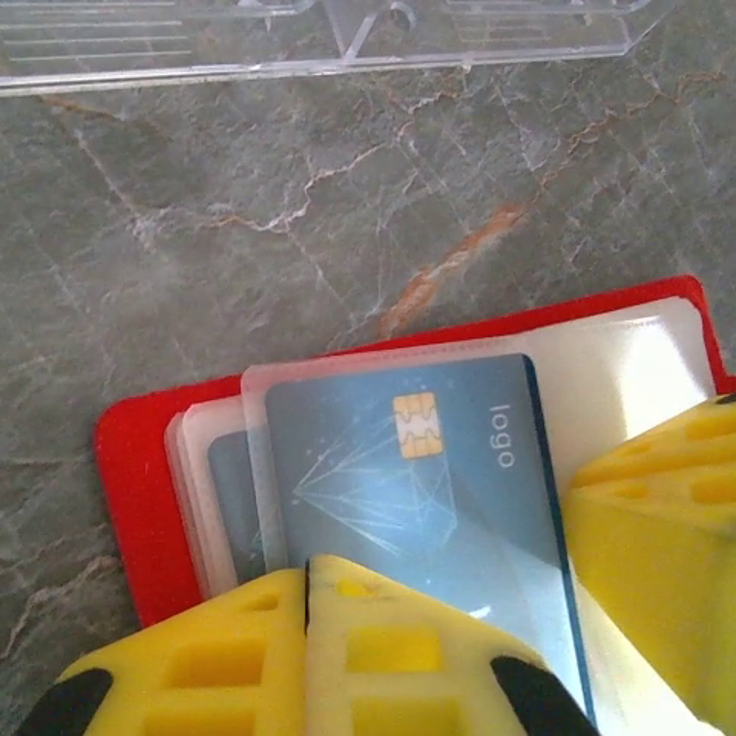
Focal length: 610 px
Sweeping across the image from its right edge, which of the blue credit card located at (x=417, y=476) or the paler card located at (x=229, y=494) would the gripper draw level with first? the blue credit card
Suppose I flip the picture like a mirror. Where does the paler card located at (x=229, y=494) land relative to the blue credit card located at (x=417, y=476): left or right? right
